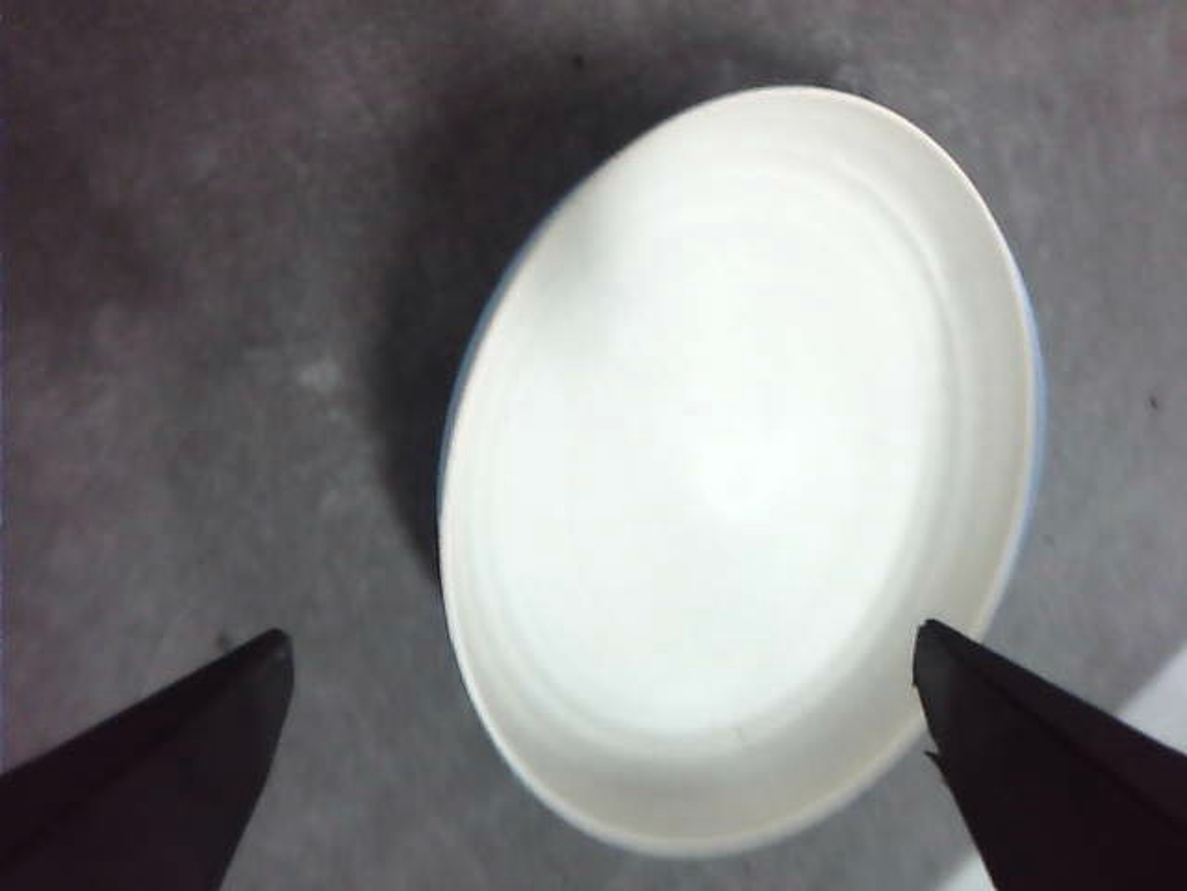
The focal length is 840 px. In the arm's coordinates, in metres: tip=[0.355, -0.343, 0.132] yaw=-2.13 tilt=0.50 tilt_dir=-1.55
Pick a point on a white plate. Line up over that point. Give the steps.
White plate: pixel (744, 466)
Where the gripper would land: (461, 541)
Offset right in the picture ≈ 0.089 m
Offset up in the picture ≈ 0.012 m
Picture right, in the arm's axes = (cos(yaw), sin(yaw)) = (cos(-2.13), sin(-2.13)) = (-0.531, -0.848)
Picture up, in the arm's axes = (-sin(yaw), cos(yaw)) = (0.848, -0.531)
Move = offset right * picture right + offset up * picture up = 0.089 * (-0.531, -0.848) + 0.012 * (0.848, -0.531) = (-0.037, -0.082) m
Goal = tip + move = (0.355, -0.343) + (-0.037, -0.082) = (0.318, -0.425) m
Distance to move = sqrt((-0.037)^2 + (-0.082)^2) = 0.090 m
Lined up to begin with (within 0.02 m)? 0.090 >= 0.02, so no
